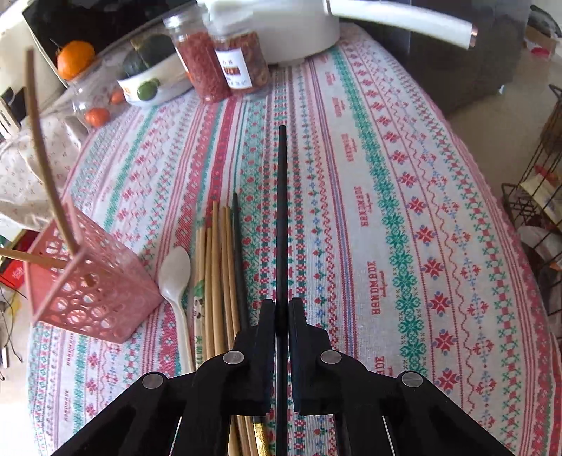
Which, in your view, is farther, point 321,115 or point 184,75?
point 184,75

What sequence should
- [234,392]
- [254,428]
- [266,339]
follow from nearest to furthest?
[234,392]
[266,339]
[254,428]

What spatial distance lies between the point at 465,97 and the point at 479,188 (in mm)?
691

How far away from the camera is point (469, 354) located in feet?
0.442

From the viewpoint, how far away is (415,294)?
0.556 ft

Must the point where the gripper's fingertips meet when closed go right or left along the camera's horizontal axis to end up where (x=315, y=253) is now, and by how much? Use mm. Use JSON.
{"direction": "right", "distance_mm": 25}

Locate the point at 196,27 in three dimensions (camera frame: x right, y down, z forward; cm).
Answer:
(-10.6, -25.7, 23.0)

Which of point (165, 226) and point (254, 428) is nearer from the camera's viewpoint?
point (254, 428)

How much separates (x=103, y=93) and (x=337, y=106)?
0.449 metres

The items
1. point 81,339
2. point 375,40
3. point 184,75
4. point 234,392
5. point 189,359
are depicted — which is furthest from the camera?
point 375,40

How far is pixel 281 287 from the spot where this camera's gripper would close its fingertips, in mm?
11

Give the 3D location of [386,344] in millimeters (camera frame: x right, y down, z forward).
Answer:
(72, 75, 157)

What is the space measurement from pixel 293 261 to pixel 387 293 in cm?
7.6

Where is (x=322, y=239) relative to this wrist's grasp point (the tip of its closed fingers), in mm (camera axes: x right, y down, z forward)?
(31, -33, 78)

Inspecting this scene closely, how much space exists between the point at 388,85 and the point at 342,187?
19.2 cm

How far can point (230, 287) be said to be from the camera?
198 mm

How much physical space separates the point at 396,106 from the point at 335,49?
18.9 centimetres

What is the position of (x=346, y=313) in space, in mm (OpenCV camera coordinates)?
(46, 55, 176)

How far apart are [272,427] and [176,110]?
41.9 centimetres

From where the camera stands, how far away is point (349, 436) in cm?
4.4

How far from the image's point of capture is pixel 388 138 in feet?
0.800

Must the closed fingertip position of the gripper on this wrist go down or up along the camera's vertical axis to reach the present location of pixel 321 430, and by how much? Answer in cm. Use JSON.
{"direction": "down", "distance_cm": 9.4}

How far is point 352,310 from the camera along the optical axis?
17.6 cm

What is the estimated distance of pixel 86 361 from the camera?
0.628 ft

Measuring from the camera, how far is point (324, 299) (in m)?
0.184

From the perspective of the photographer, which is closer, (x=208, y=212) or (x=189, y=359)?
(x=189, y=359)

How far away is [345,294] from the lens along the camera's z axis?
18.2 cm
